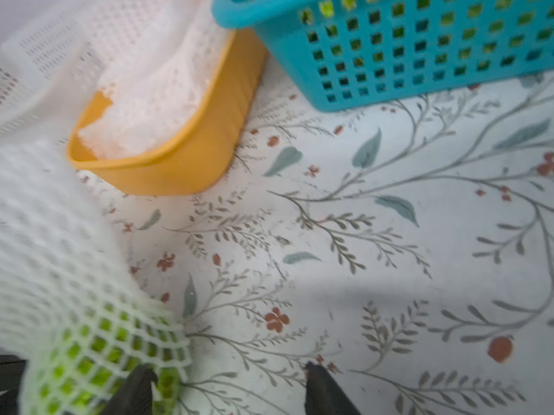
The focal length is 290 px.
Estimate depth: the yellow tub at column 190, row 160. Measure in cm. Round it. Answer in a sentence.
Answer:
The z-distance from the camera to the yellow tub at column 190, row 160 is 21 centimetres.
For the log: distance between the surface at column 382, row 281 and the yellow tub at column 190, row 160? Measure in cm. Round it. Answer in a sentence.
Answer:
A straight line from the surface at column 382, row 281 to the yellow tub at column 190, row 160 would be 15 centimetres long.
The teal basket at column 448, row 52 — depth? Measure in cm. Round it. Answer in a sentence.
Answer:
In camera coordinates, the teal basket at column 448, row 52 has a depth of 19 centimetres.
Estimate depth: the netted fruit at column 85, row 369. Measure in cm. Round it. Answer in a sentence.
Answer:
Seen from the camera, the netted fruit at column 85, row 369 lies at a depth of 11 centimetres.
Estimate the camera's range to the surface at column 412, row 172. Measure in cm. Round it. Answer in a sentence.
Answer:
In camera coordinates, the surface at column 412, row 172 has a depth of 20 centimetres.
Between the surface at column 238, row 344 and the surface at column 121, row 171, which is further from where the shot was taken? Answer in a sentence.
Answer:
In this photo, of the surface at column 121, row 171 and the surface at column 238, row 344, the more distant one is the surface at column 121, row 171.
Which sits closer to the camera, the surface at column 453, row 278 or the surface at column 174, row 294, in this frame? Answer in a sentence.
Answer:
In this photo, of the surface at column 453, row 278 and the surface at column 174, row 294, the one closer to the camera is the surface at column 453, row 278.
